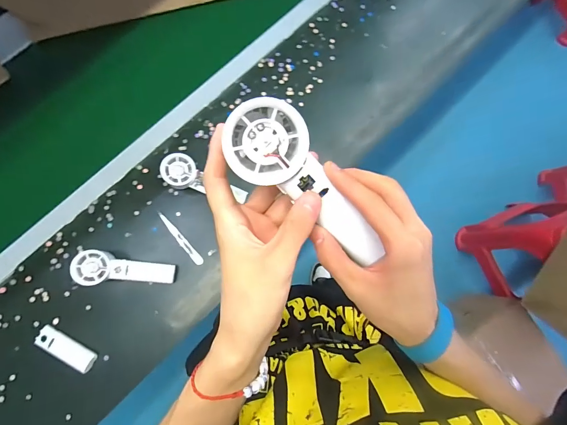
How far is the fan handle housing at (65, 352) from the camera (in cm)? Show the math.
Endpoints: (39, 332), (92, 365)
Real size ≈ 10.8 cm
Size in pixels = √((92 - 39)² + (365 - 332)²) = 62 px
Focal length ≈ 320 px
Distance from the camera = focal length · real size / size in pixels = 320 · 10.8 / 62 = 55.7 cm
